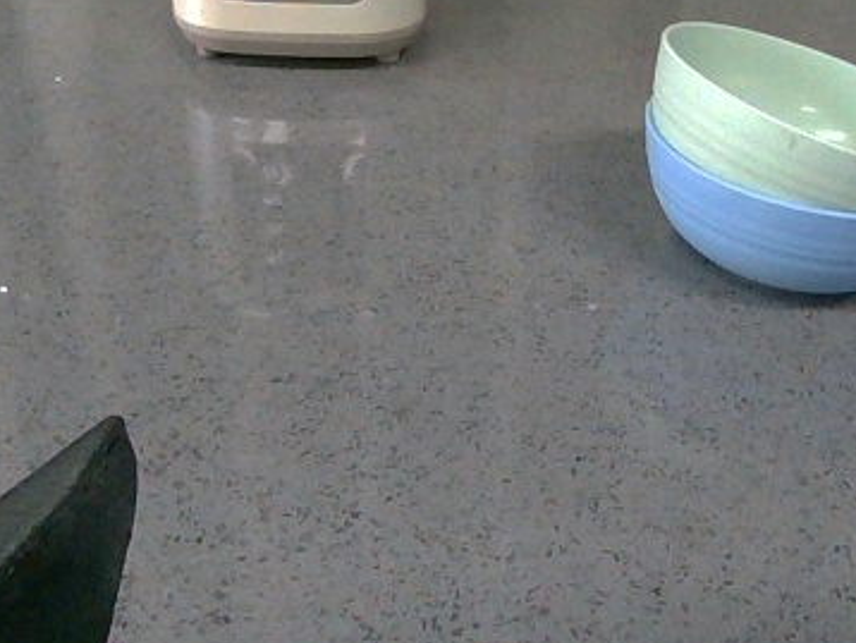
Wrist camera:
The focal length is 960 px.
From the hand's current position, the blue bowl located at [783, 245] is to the right.
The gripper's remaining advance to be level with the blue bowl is 22.7 cm.
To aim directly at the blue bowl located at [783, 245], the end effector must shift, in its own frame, down.
